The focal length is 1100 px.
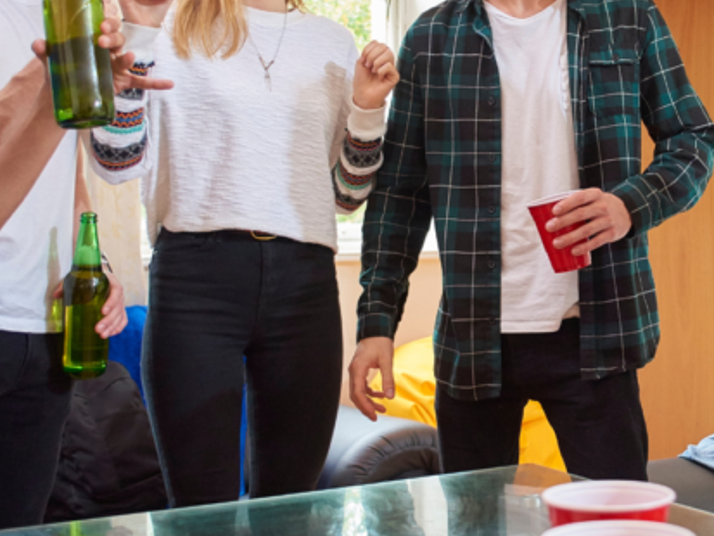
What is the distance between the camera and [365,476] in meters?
2.00

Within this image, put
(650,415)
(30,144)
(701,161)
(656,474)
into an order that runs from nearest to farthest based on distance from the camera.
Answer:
(30,144) → (701,161) → (656,474) → (650,415)

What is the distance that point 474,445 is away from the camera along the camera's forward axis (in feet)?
3.80

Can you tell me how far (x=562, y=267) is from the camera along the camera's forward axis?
0.99 metres

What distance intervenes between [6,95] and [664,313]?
1.93m

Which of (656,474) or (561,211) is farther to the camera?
(656,474)

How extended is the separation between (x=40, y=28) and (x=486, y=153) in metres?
0.44

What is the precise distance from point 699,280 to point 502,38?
5.08ft

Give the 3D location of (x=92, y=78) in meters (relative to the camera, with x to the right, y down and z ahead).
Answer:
(-0.21, -0.15, 0.93)

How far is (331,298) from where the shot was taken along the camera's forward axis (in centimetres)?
119

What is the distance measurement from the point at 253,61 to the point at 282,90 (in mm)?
45

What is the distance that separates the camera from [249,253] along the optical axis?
3.75ft

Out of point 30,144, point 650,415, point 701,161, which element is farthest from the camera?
point 650,415

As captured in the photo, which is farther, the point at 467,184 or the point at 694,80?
the point at 694,80

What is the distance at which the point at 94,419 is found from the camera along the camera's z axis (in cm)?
220

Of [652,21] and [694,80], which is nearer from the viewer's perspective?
[652,21]

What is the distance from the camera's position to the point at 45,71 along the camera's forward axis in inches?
35.4

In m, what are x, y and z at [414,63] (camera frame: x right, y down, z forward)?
(0.06, -0.22, 1.16)

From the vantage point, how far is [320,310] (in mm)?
1180

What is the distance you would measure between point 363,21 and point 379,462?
1271 millimetres

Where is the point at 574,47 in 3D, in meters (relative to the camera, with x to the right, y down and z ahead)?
(0.22, -0.23, 1.11)

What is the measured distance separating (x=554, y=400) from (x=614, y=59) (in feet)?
1.17

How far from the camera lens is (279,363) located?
3.86 feet
